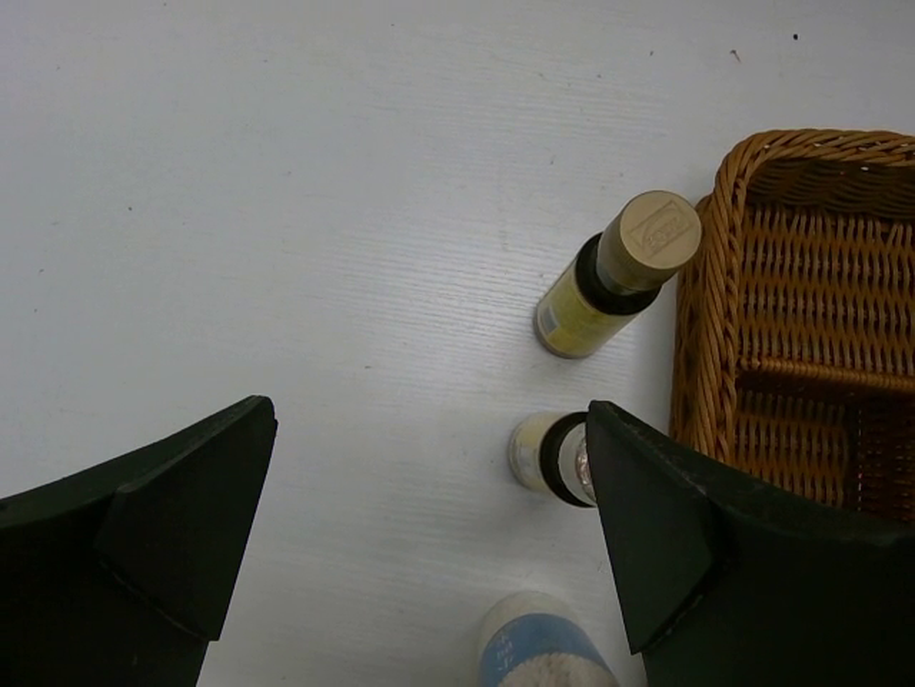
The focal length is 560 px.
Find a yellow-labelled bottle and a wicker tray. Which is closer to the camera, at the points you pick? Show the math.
Yellow-labelled bottle: at (615, 278), depth ≈ 20.2 cm
Wicker tray: at (802, 264), depth ≈ 32.9 cm
Depths: 20.2 < 32.9
Answer: yellow-labelled bottle
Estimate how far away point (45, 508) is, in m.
0.075
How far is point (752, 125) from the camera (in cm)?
34.9
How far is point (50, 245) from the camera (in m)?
0.347
